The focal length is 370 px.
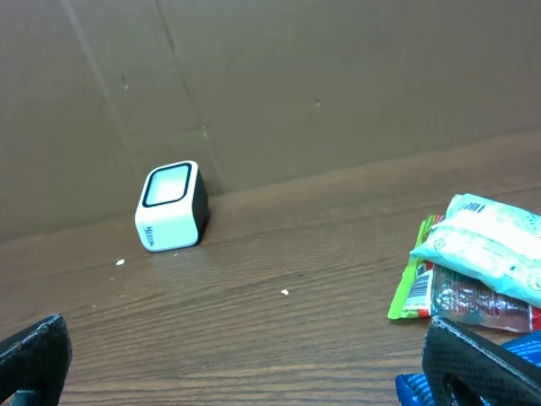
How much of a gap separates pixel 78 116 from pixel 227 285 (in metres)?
0.42

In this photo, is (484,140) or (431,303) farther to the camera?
(484,140)

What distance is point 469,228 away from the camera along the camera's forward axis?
308 mm

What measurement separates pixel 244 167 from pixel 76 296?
326 mm

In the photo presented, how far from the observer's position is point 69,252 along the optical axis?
0.60m

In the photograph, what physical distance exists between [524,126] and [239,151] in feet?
1.43

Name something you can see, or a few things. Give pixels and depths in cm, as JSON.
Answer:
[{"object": "brown cardboard wall", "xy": [225, 79], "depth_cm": 56.5}]

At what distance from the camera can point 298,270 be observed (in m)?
0.41

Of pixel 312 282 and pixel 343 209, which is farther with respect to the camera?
pixel 343 209

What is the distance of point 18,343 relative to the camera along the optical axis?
7.2cm

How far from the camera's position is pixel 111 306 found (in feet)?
1.43

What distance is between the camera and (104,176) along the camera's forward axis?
0.66 metres

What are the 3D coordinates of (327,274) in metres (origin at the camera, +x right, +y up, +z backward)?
(0.059, -0.076, -0.392)

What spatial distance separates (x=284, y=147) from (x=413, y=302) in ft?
1.18

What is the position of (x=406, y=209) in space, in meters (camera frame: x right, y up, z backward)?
(0.167, -0.008, -0.464)

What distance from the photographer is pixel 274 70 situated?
1.820 ft

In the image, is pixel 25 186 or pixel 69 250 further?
pixel 25 186

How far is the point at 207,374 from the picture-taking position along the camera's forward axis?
31.4cm
